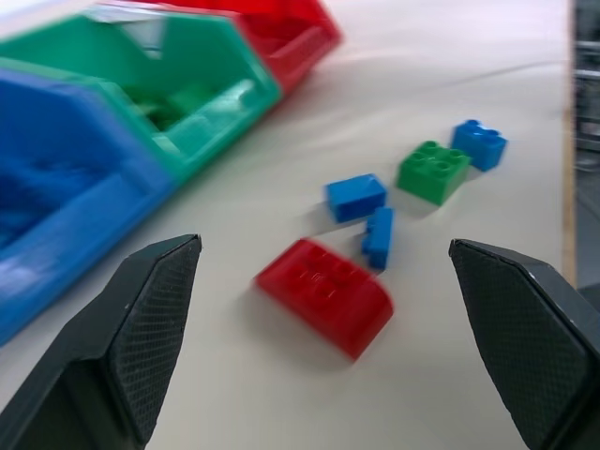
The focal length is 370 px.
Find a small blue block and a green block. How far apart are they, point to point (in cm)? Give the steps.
Small blue block: pixel (378, 238), depth ≈ 18.9 cm
Green block: pixel (432, 171), depth ≈ 21.6 cm
Offset in the image plane ≈ 5.4 cm
Depth offset = 21.6 − 18.9 = 2.7 cm
Distance = √(offset in the image plane² + depth offset²) = √(5.4² + 2.7²) = 6.0 cm
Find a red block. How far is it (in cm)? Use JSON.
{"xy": [324, 295], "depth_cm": 16.0}
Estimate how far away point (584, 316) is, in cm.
6.2
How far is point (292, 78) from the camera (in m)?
0.30
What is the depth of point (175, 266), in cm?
8.3
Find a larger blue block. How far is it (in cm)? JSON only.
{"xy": [357, 198], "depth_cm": 21.2}
